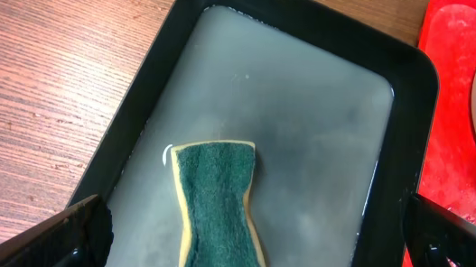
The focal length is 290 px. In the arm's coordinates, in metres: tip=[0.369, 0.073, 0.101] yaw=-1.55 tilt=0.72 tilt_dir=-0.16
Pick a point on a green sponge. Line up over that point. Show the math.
Green sponge: pixel (216, 206)
Going straight down, the gripper lands at: (233, 197)
Error right in the picture ~ -0.010 m
Error up in the picture ~ -0.006 m
Picture right, in the arm's axes = (cos(yaw), sin(yaw)) = (cos(-1.55), sin(-1.55)) = (0.021, -1.000)
Picture up, in the arm's axes = (-sin(yaw), cos(yaw)) = (1.000, 0.021)
Move = error right * picture right + error up * picture up = -0.010 * (0.021, -1.000) + (-0.006) * (1.000, 0.021) = (-0.006, 0.010) m
Goal = tip + move = (0.369, 0.073) + (-0.006, 0.010) = (0.363, 0.083) m
Distance to move = sqrt((-0.006)**2 + 0.010**2) = 0.012 m
Lined up to begin with (within 0.02 m)? 0.012 < 0.02, so yes
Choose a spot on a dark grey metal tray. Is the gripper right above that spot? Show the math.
Dark grey metal tray: pixel (311, 25)
Going straight down, the gripper lands at: (233, 197)
Error right in the picture ~ 0.056 m
Error up in the picture ~ 0.123 m
Picture right, in the arm's axes = (cos(yaw), sin(yaw)) = (cos(-1.55), sin(-1.55)) = (0.021, -1.000)
Picture up, in the arm's axes = (-sin(yaw), cos(yaw)) = (1.000, 0.021)
Move = error right * picture right + error up * picture up = 0.056 * (0.021, -1.000) + 0.123 * (1.000, 0.021) = (0.124, -0.053) m
Goal = tip + move = (0.369, 0.073) + (0.124, -0.053) = (0.493, 0.020) m
Distance to move = sqrt(0.124**2 + (-0.053)**2) = 0.135 m
Lined up (within 0.02 m)? 0.135 >= 0.02, so no
